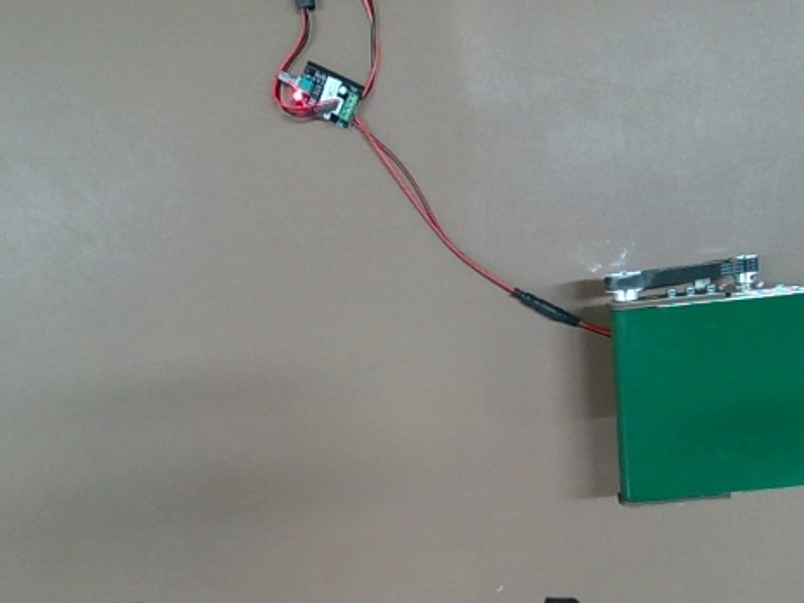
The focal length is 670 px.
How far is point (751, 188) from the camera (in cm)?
53.6
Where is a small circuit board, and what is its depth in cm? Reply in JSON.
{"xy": [330, 90], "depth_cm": 52.3}
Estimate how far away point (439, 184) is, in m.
0.545
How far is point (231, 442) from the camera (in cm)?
59.1
